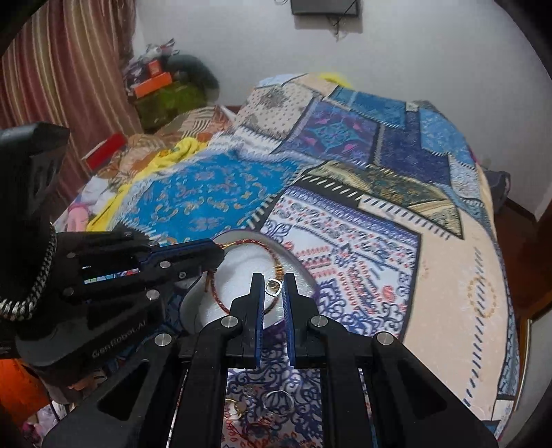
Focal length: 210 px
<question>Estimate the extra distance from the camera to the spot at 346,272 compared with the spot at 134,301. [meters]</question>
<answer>0.104 meters</answer>
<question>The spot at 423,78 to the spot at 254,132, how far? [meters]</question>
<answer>1.178 meters</answer>
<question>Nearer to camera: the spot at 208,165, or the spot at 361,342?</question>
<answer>the spot at 361,342</answer>
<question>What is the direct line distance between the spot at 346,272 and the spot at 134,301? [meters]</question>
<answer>0.169 meters</answer>
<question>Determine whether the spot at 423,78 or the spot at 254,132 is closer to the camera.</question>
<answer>the spot at 254,132</answer>
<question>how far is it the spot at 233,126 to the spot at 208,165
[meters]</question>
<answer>0.262 meters</answer>
